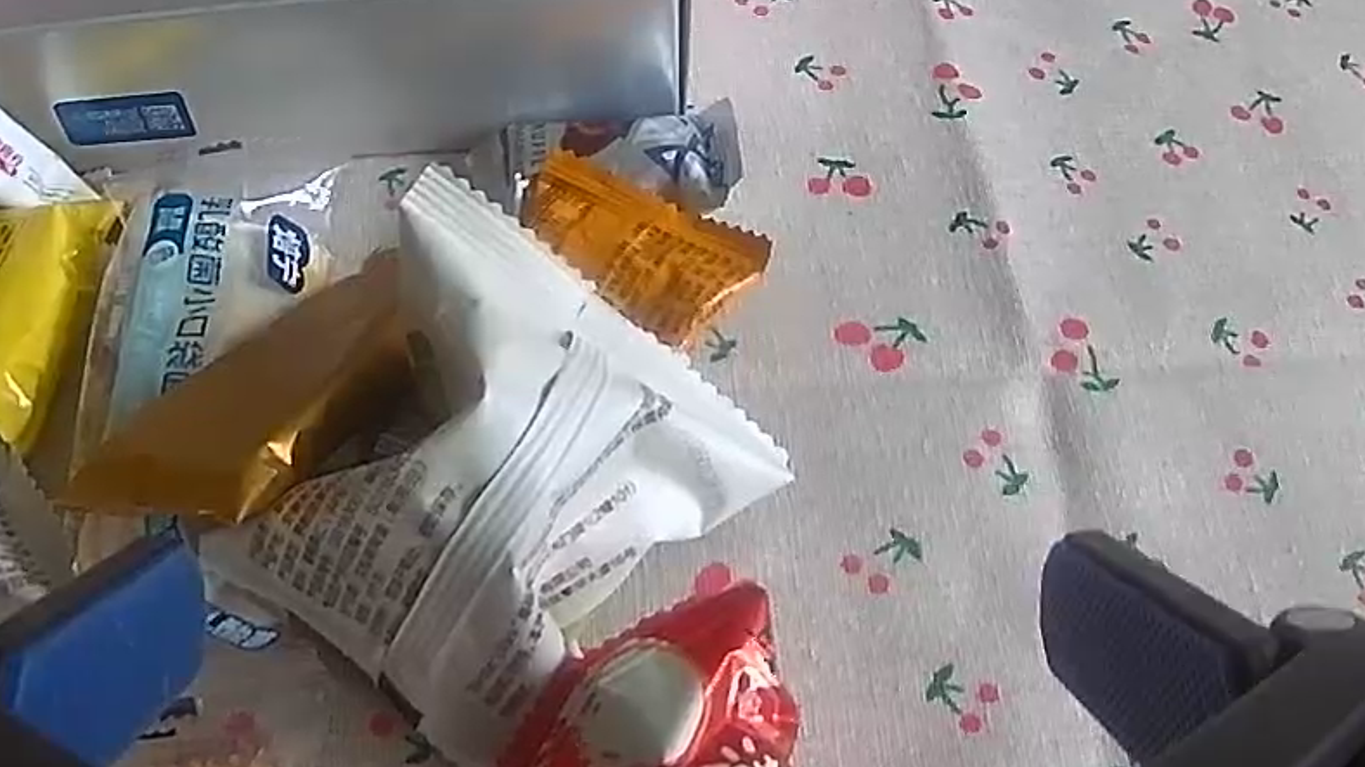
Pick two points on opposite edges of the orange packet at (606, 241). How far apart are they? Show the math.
Real size ~ 4.6 cm
Endpoints: (524, 205), (733, 298)
Apparent size = sqrt((733 - 524)**2 + (298 - 205)**2) = 229 px
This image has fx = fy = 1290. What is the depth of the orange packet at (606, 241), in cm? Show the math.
Depth = focal length * real size / apparent size = 1290 * 4.6 / 229 = 25.9 cm
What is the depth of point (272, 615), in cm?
20.2
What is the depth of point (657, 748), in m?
0.163
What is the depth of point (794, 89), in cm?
30.2
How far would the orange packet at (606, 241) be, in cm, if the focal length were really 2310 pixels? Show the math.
Depth = focal length * real size / apparent size = 2310 * 4.6 / 229 = 46.4 cm
